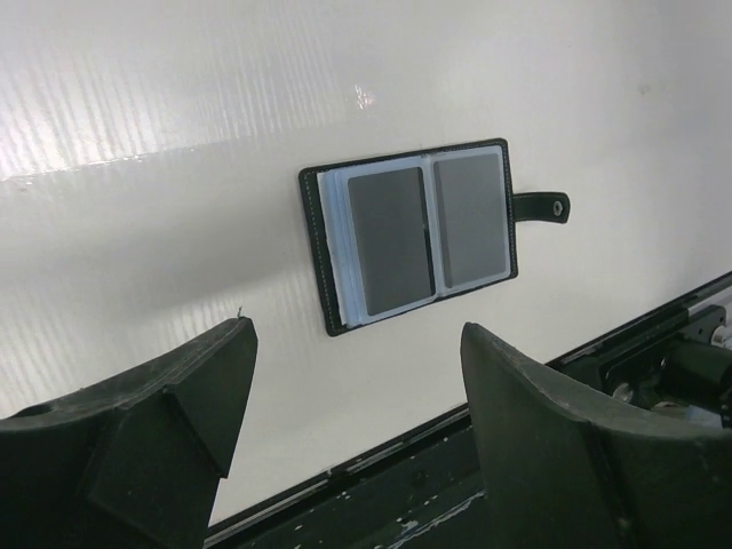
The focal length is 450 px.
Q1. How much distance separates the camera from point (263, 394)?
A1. 10.6 in, roughly.

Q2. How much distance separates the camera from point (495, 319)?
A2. 13.5 in, roughly.

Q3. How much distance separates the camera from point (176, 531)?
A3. 3.6 in, roughly.

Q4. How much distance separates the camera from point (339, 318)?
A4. 10.8 in, roughly.

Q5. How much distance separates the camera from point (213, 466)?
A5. 4.4 in, roughly.

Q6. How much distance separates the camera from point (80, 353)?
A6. 8.7 in, roughly.

